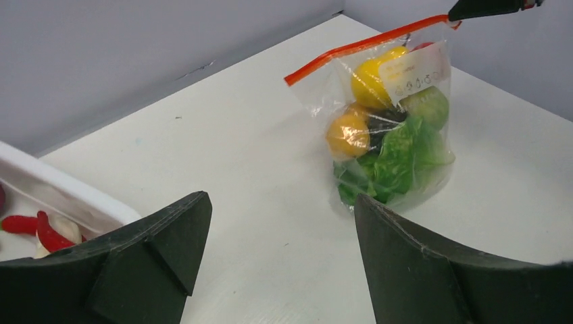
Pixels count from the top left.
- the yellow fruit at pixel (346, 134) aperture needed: 5 centimeters.
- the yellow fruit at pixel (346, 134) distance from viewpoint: 38 centimeters.
